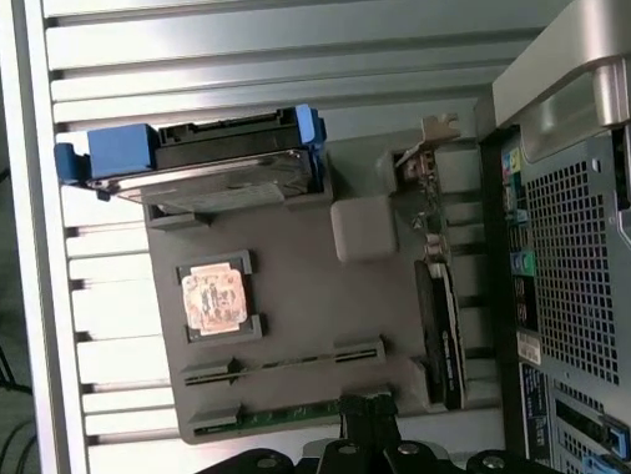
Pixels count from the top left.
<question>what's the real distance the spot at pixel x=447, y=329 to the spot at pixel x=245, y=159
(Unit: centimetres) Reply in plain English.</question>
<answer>The estimated distance from the spot at pixel x=245, y=159 to the spot at pixel x=447, y=329 is 15.6 centimetres.</answer>
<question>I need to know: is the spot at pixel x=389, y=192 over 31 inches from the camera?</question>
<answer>No</answer>
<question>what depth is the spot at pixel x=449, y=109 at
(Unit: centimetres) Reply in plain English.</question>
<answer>The depth of the spot at pixel x=449, y=109 is 37.4 centimetres.</answer>
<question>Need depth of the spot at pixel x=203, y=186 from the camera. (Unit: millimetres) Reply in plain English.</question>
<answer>From the lens, the spot at pixel x=203, y=186 is about 249 millimetres away.</answer>
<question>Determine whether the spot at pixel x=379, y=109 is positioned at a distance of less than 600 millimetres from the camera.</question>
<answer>Yes</answer>
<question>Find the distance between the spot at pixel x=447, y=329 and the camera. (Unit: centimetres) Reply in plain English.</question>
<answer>The range from the camera to the spot at pixel x=447, y=329 is 28.7 centimetres.</answer>
